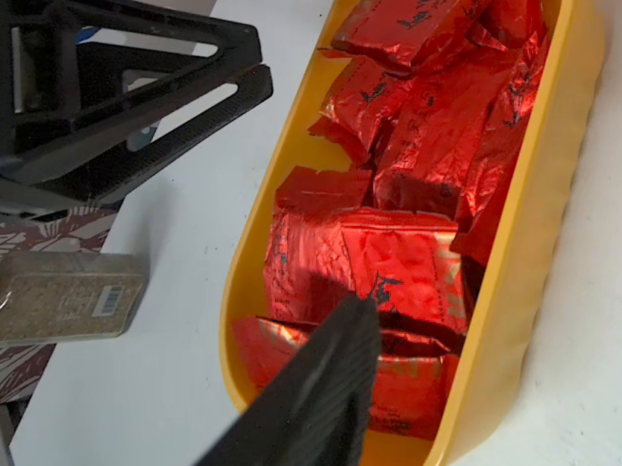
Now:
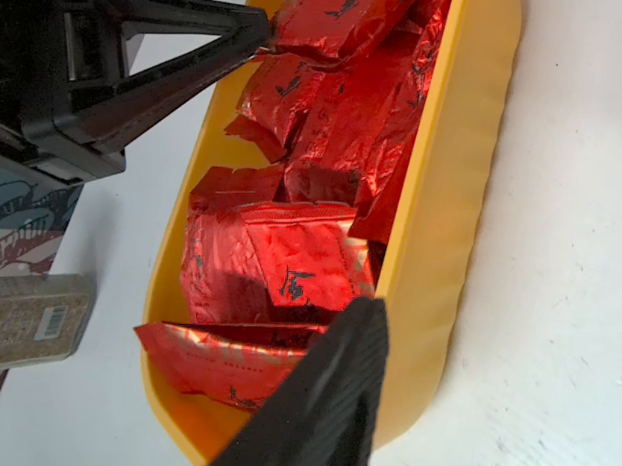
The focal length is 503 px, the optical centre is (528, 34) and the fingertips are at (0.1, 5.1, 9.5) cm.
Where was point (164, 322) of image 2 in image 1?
[258, 317]
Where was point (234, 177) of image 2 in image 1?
[319, 178]
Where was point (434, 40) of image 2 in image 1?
[532, 63]
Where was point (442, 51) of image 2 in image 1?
[546, 75]
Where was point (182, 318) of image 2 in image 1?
[267, 313]
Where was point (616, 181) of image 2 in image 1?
out of view
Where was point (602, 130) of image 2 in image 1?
out of view
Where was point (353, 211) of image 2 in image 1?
[453, 225]
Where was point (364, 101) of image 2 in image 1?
[455, 116]
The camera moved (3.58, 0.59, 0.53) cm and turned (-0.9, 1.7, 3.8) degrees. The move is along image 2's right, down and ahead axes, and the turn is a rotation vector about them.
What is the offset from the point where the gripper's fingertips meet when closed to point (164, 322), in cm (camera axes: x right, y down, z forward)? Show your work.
In image 1: (258, 317)
Lens distortion: small
Corrected for the turn = (258, 317) rotated by (0.9, -1.7, -3.8) degrees = (260, 329)
Parallax in x = 260 - 164 = 96 px
Pixels from centre = 260 - 528 = -268 px
Depth = (focal length * move right - pixels from centre * move ahead) / parallax = (503 * 3.58 - (-268) * 0.53) / 96 = (1800.74 - (-142.04)) / 96 = 1942.78 / 96 = 20.2 cm
Right of the camera ~ -14.7 cm
Down from the camera ~ 10.8 cm
From the fingertips = (right, down, depth) - fingertips = (-14.7, 10.8, 20.2) - (0.1, 5.1, 9.5) = (-14.8, 5.7, 10.7) cm
Between the fingers? no
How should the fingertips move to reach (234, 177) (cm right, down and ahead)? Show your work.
In image 1: (319, 178)
Lens distortion: small
Corrected for the turn = (319, 178) rotated by (0.9, -1.7, -3.8) degrees = (312, 185)
Parallax in x = 312 - 234 = 78 px
Pixels from centre = 312 - 528 = -216 px
Depth = (focal length * move right - pixels from centre * move ahead) / parallax = (503 * 3.58 - (-216) * 0.53) / 78 = (1800.74 - (-114.48)) / 78 = 1915.22 / 78 = 24.6 cm
Right of the camera ~ -14.5 cm
Down from the camera ~ 6.5 cm
From the fingertips = (right, down, depth) - fingertips = (-14.5, 6.5, 24.6) - (0.1, 5.1, 9.5) = (-14.6, 1.4, 15.1) cm
Between the fingers? no
